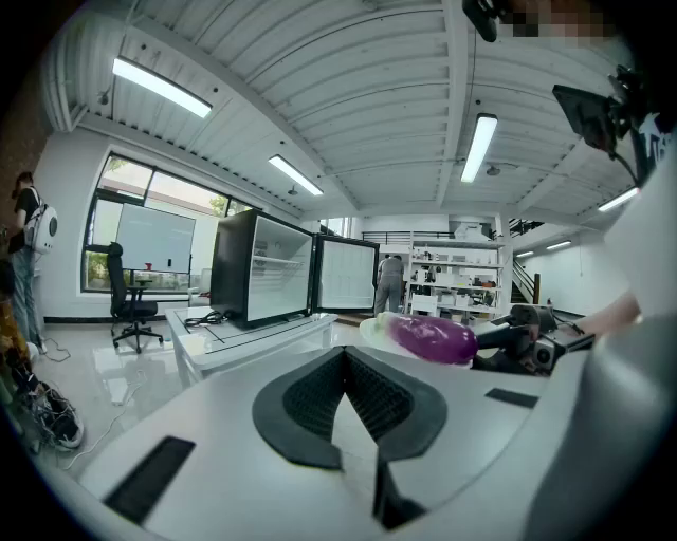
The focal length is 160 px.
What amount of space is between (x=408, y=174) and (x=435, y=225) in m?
2.071

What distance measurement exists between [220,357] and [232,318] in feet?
0.851

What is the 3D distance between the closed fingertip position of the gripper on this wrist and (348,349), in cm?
1.0

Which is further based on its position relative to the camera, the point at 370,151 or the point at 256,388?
the point at 370,151

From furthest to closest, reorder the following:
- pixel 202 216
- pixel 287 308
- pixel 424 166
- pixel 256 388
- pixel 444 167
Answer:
pixel 202 216 → pixel 424 166 → pixel 444 167 → pixel 287 308 → pixel 256 388

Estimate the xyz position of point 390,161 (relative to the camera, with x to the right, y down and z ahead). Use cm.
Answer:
(78.8, -170.6, 217.4)

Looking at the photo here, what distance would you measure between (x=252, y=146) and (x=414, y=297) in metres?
3.409

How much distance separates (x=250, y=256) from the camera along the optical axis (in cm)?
56.1

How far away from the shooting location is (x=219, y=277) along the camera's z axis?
0.642 m

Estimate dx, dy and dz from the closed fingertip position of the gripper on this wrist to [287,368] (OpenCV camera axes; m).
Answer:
(-0.037, 0.001, -0.033)

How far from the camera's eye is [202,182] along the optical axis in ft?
7.647

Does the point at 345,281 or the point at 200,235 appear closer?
the point at 345,281

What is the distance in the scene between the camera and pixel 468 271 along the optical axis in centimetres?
265.7

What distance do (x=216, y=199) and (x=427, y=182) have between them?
4341 mm

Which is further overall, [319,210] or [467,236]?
[319,210]

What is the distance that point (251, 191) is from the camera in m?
3.097

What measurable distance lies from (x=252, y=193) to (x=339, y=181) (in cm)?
196.7

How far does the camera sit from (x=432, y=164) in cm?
205.2

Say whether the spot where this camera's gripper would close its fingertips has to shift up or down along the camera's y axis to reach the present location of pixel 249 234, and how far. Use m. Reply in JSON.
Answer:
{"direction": "up", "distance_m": 0.187}

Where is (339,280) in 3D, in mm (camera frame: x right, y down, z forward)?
(-10, 68, 938)

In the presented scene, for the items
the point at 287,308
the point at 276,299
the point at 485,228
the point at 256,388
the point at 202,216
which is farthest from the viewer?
the point at 485,228

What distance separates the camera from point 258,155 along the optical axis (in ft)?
7.115

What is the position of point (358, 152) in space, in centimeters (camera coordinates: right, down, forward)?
(26.3, -177.4, 210.3)

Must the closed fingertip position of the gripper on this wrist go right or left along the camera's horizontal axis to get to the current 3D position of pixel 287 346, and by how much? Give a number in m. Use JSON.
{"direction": "left", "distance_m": 0.235}

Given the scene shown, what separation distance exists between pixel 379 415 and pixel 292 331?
0.660 metres

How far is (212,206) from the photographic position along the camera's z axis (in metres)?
2.746

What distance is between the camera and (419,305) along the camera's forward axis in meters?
2.188
